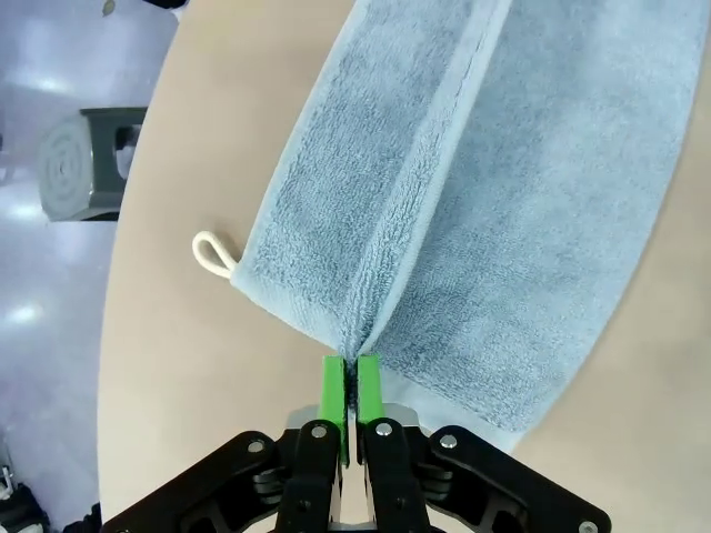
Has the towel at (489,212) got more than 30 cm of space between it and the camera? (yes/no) no
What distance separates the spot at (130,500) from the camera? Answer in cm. 30.4
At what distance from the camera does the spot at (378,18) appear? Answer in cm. 17.5
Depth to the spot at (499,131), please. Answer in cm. 17.2
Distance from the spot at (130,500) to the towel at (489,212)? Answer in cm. 39.4
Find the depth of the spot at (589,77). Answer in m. 0.155
